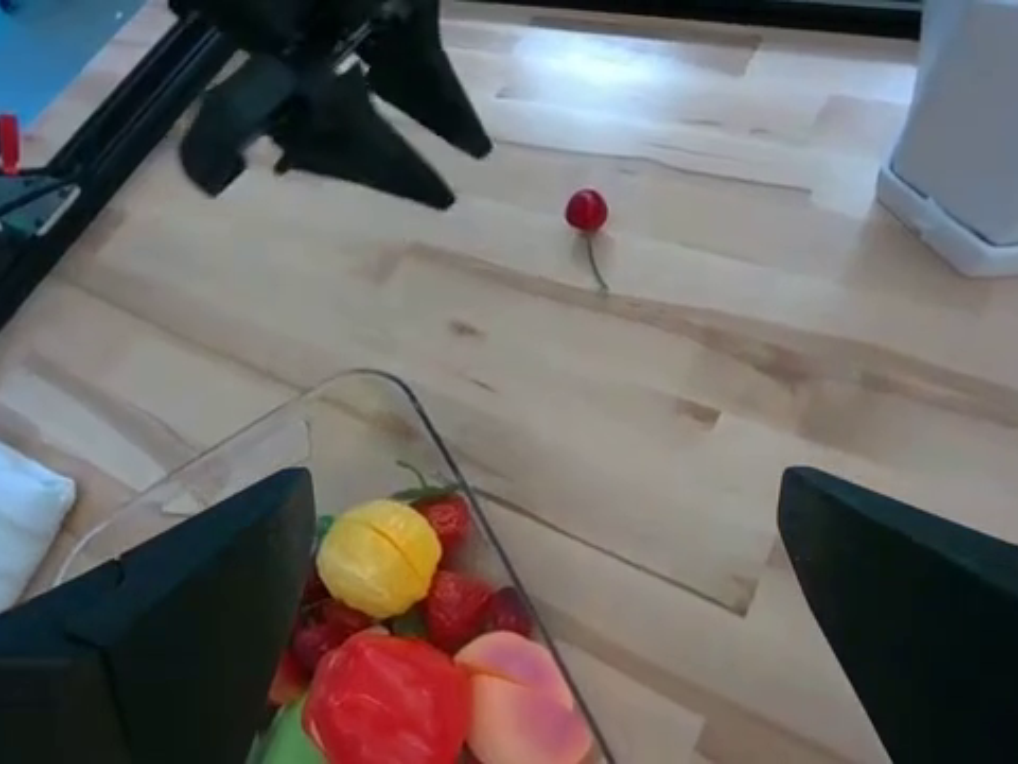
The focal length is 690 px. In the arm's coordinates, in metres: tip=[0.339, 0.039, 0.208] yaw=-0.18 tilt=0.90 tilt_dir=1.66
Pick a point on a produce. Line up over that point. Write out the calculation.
Produce: pixel (380, 552)
Spot straight below the gripper: (692, 654)
Offset right in the picture ≈ -0.115 m
Offset up in the picture ≈ 0.036 m
Picture right, in the arm's axes = (cos(yaw), sin(yaw)) = (cos(-0.18), sin(-0.18)) = (0.984, -0.179)
Picture up, in the arm's axes = (-sin(yaw), cos(yaw)) = (0.179, 0.984)
Move = offset right × picture right + offset up × picture up = -0.115 × (0.984, -0.179) + 0.036 × (0.179, 0.984) = (-0.107, 0.056) m
Target = tip + move = (0.339, 0.039) + (-0.107, 0.056) = (0.232, 0.095) m
Length of the move = √((-0.107)² + 0.056²) = 0.121 m
Lined up already (within 0.02 m)? 0.121 ≥ 0.02, so no
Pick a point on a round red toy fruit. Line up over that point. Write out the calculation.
Round red toy fruit: pixel (389, 699)
Spot straight below the gripper: (692, 654)
Offset right in the picture ≈ -0.101 m
Offset up in the picture ≈ -0.020 m
Picture right, in the arm's axes = (cos(yaw), sin(yaw)) = (cos(-0.18), sin(-0.18)) = (0.984, -0.179)
Picture up, in the arm's axes = (-sin(yaw), cos(yaw)) = (0.179, 0.984)
Move = offset right × picture right + offset up × picture up = -0.101 × (0.984, -0.179) + (-0.020) × (0.179, 0.984) = (-0.103, -0.002) m
Target = tip + move = (0.339, 0.039) + (-0.103, -0.002) = (0.236, 0.037) m
Length of the move = √((-0.103)² + (-0.002)²) = 0.103 m
Lined up already (within 0.02 m)? 0.103 ≥ 0.02, so no
